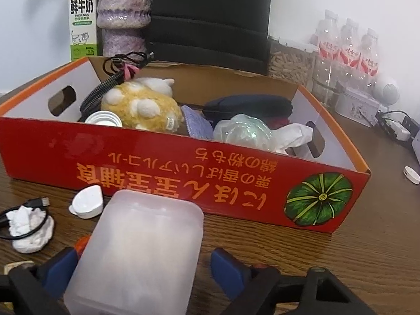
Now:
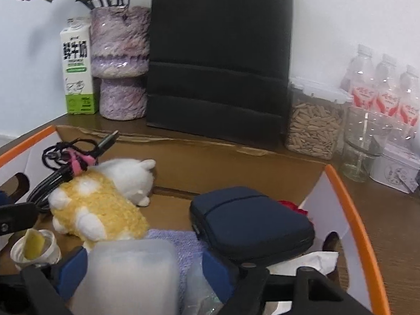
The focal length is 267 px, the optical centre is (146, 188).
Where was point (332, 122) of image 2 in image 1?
[302, 67]
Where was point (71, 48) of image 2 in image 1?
[78, 4]
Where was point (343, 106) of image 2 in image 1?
[311, 54]
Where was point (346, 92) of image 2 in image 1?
[314, 45]
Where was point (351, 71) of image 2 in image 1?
[319, 30]
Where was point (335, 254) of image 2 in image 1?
[311, 129]
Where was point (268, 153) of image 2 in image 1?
[257, 75]
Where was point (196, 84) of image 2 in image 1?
[192, 34]
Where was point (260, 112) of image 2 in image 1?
[244, 57]
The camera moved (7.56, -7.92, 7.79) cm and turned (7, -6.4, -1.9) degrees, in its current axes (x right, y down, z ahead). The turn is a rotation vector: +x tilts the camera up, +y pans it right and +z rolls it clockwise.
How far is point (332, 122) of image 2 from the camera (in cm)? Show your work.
Same point in image 1: (302, 67)
Lens distortion: too large to triangulate
Depth ~ 35.9 cm
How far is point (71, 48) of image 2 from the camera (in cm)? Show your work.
Same point in image 1: (78, 4)
Lens distortion: too large to triangulate
Depth ~ 51.6 cm
